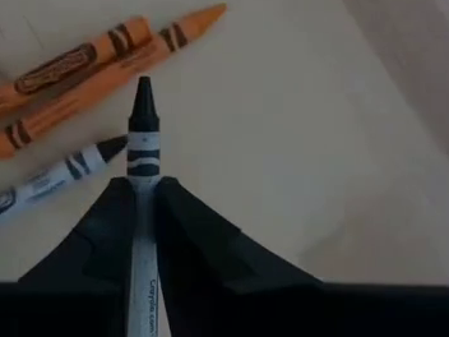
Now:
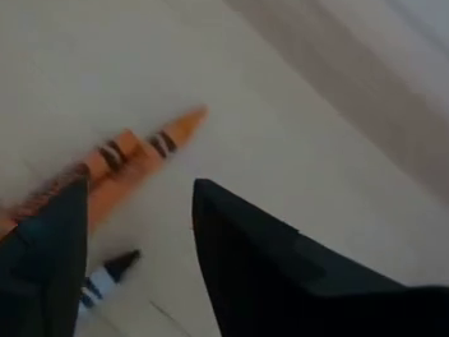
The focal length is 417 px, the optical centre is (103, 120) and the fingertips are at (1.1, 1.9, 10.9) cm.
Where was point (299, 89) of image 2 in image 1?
[326, 2]
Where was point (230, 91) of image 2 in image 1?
out of view
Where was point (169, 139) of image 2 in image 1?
[181, 34]
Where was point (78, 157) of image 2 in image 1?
[86, 37]
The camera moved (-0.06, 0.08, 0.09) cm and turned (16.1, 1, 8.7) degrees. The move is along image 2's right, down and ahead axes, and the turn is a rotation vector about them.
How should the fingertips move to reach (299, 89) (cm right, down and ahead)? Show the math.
Match in image 1: (326, 2)
Lens distortion: small
With the camera's turn undone = (326, 2) rotated by (-16.1, -1, -8.7) degrees = (296, 93)
Shift in y = 93 − 89 = 4 px, too small to triangulate
Depth by eye ≈ 15.7 cm
Right of the camera = (x − centre x) × depth / focal length = (299 − 103) × 15.7 / 417 = 7.4 cm
Down from the camera = (y − centre y) × depth / focal length = (89 − 120) × 15.7 / 417 = -1.2 cm
From the fingertips = (right, down, depth) − fingertips = (7.4, -1.2, 15.7) − (1.1, 1.9, 10.9) = (6.3, -3.1, 4.8) cm
Between the fingers? no
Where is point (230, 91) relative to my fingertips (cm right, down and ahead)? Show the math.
Match in image 1: out of view, so can't triangulate
Depth by eye ≈ 15.4 cm
Right of the camera = (x − centre x) × depth / focal length = (230 − 103) × 15.4 / 417 = 4.7 cm
Down from the camera = (y − centre y) × depth / focal length = (91 − 120) × 15.4 / 417 = -1.1 cm
From the fingertips = (right, down, depth) − fingertips = (4.7, -1.1, 15.4) − (1.1, 1.9, 10.9) = (3.6, -3.0, 4.5) cm
Between the fingers? no
